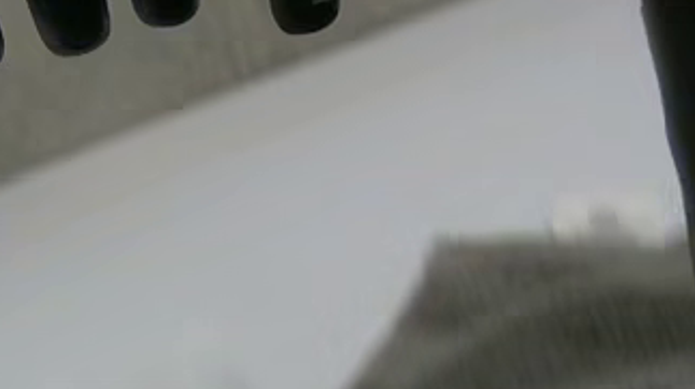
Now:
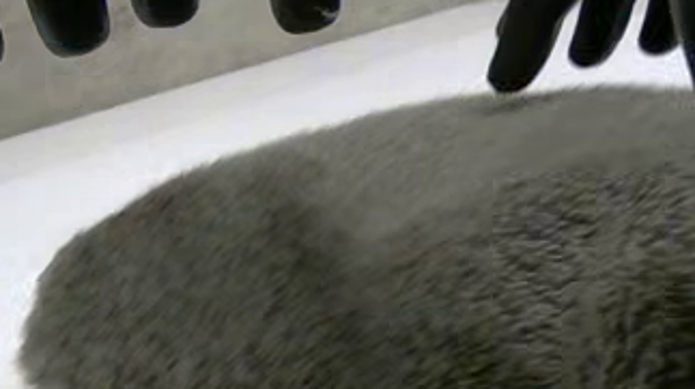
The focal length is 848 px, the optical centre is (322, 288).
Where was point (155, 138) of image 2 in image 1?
[312, 107]
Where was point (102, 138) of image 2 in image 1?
[264, 101]
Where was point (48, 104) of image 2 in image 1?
[217, 62]
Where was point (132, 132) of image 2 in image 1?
[291, 96]
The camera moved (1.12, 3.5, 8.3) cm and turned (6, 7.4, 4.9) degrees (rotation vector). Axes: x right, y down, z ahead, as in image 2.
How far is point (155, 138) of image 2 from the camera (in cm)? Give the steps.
Match in image 1: (312, 107)
Lens distortion: small
With the camera's turn undone = (312, 107) rotated by (-6, -7.4, -4.9) degrees = (191, 203)
Parallax in y = 203 - 138 = 65 px
Pixels from centre = 203 - 288 = -85 px
Depth = (focal length * move down - pixels from centre * move ahead) / parallax = (848 * 3.5 - (-85) * 8.3) / 65 = (2968 - (-705.5)) / 65 = 3673.5 / 65 = 56.5 cm
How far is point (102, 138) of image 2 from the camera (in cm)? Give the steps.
Match in image 1: (264, 101)
Lens distortion: small
With the camera's turn undone = (264, 101) rotated by (-6, -7.4, -4.9) degrees = (142, 200)
Parallax in y = 200 - 138 = 62 px
Pixels from centre = 200 - 288 = -88 px
Depth = (focal length * move down - pixels from centre * move ahead) / parallax = (848 * 3.5 - (-88) * 8.3) / 62 = (2968 - (-730.4)) / 62 = 3698.4 / 62 = 59.7 cm
